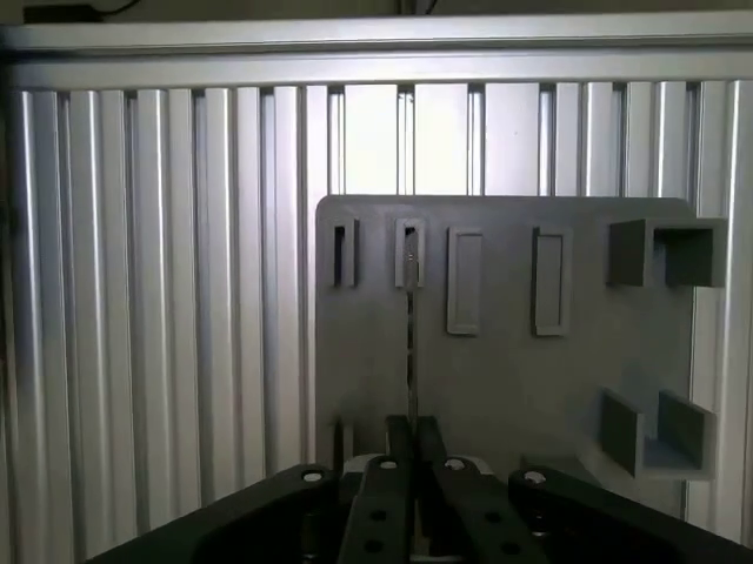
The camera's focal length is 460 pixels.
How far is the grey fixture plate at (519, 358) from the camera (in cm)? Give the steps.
Physical size ≈ 20.8 cm
Edges: (316, 352), (689, 356)
Size in pixels = √((689 − 316)² + (356 − 352)²) = 373 px
Depth = focal length × physical size ÷ size in pixels = 460 × 20.8 ÷ 373 = 25.7 cm
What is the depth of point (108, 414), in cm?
27.4
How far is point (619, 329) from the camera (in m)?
0.254
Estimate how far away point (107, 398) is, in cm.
27.4
